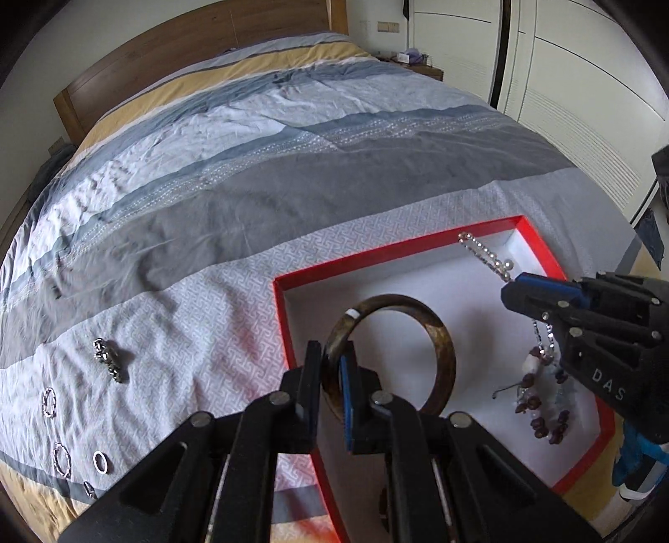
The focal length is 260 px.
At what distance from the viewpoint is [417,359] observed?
0.158m

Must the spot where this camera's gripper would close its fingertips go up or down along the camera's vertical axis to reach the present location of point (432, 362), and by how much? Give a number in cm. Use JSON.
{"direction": "down", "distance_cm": 1.9}

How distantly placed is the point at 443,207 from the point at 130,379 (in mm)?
325

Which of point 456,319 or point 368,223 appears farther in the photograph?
point 368,223

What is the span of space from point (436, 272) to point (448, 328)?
4.6 centimetres

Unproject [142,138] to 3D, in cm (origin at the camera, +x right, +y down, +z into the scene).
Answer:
(-54.2, -41.2, 50.2)

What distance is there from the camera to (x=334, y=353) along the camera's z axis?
0.112 m

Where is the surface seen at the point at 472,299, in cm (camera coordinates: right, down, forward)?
(10.7, 1.4, 17.4)

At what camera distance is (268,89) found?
54.6 centimetres

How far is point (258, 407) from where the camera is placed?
73mm

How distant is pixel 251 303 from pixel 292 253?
54 millimetres

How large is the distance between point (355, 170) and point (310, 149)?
0.273 ft

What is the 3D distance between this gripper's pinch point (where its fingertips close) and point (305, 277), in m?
0.050

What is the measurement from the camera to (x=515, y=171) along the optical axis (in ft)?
0.853

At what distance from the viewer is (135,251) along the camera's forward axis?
9.21 inches

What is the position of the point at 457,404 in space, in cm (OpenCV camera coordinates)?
(8.3, 8.1, 14.0)

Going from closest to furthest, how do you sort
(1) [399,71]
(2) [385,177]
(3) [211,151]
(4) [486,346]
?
(4) [486,346], (2) [385,177], (3) [211,151], (1) [399,71]

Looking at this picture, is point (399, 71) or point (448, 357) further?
point (399, 71)

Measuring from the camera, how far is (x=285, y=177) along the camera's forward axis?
10.81 inches

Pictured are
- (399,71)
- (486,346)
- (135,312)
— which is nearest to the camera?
(486,346)

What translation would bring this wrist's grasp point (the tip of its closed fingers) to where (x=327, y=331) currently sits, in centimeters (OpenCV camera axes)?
(-0.3, -0.1, 4.0)

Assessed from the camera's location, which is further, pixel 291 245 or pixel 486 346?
pixel 291 245

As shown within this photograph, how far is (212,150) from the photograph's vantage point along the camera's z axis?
358 millimetres

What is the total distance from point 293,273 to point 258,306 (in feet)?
0.168

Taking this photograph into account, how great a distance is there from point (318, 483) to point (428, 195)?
253 mm

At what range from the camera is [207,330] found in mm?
177

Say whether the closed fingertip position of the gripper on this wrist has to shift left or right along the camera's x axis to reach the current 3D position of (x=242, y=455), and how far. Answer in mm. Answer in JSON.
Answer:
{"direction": "left", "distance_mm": 23}
